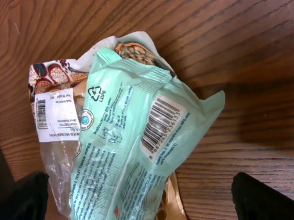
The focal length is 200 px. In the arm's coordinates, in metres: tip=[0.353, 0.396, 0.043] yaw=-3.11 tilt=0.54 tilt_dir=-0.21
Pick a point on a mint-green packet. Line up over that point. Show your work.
Mint-green packet: pixel (129, 134)
Spot straight below the gripper: (145, 181)
Gap right in the picture ≈ -0.018 m
Gap up in the picture ≈ 0.015 m
Picture right, in the arm's axes = (cos(yaw), sin(yaw)) = (cos(-3.11), sin(-3.11)) = (-1.000, -0.032)
Picture up, in the arm's axes = (-sin(yaw), cos(yaw)) = (0.032, -1.000)
Move = gap right × picture right + gap up × picture up = -0.018 × (-1.000, -0.032) + 0.015 × (0.032, -1.000) = (0.018, -0.014) m
Goal = tip + move = (0.353, 0.396) + (0.018, -0.014) = (0.371, 0.382) m
Distance to move = √(0.018² + (-0.014)²) = 0.023 m
Lined up before moving (within 0.02 m)? 0.023 ≥ 0.02, so no
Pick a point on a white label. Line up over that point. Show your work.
White label: pixel (55, 116)
Spot straight below the gripper: (145, 181)
Gap right in the picture ≈ -0.089 m
Gap up in the picture ≈ 0.011 m
Picture right, in the arm's axes = (cos(yaw), sin(yaw)) = (cos(-3.11), sin(-3.11)) = (-1.000, -0.032)
Picture up, in the arm's axes = (-sin(yaw), cos(yaw)) = (0.032, -1.000)
Move = gap right × picture right + gap up × picture up = -0.089 × (-1.000, -0.032) + 0.011 × (0.032, -1.000) = (0.089, -0.008) m
Goal = tip + move = (0.353, 0.396) + (0.089, -0.008) = (0.442, 0.388) m
Distance to move = √(0.089² + (-0.008)²) = 0.089 m
Lined up before moving (within 0.02 m)? 0.089 ≥ 0.02, so no
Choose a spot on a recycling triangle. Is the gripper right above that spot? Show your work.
Recycling triangle: pixel (96, 92)
Spot straight below the gripper: (145, 181)
Gap right in the picture ≈ -0.043 m
Gap up in the picture ≈ 0.035 m
Picture right, in the arm's axes = (cos(yaw), sin(yaw)) = (cos(-3.11), sin(-3.11)) = (-1.000, -0.032)
Picture up, in the arm's axes = (-sin(yaw), cos(yaw)) = (0.032, -1.000)
Move = gap right × picture right + gap up × picture up = -0.043 × (-1.000, -0.032) + 0.035 × (0.032, -1.000) = (0.044, -0.034) m
Goal = tip + move = (0.353, 0.396) + (0.044, -0.034) = (0.397, 0.362) m
Distance to move = √(0.044² + (-0.034)²) = 0.056 m
Lined up (within 0.02 m)? 0.056 ≥ 0.02, so no
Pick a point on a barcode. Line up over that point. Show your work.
Barcode: pixel (161, 122)
Spot straight below the gripper: (145, 181)
Gap right in the picture ≈ 0.003 m
Gap up in the picture ≈ 0.027 m
Picture right, in the arm's axes = (cos(yaw), sin(yaw)) = (cos(-3.11), sin(-3.11)) = (-1.000, -0.032)
Picture up, in the arm's axes = (-sin(yaw), cos(yaw)) = (0.032, -1.000)
Move = gap right × picture right + gap up × picture up = 0.003 × (-1.000, -0.032) + 0.027 × (0.032, -1.000) = (-0.002, -0.027) m
Goal = tip + move = (0.353, 0.396) + (-0.002, -0.027) = (0.351, 0.369) m
Distance to move = √((-0.002)² + (-0.027)²) = 0.027 m
Lined up before moving (within 0.02 m)? 0.027 ≥ 0.02, so no
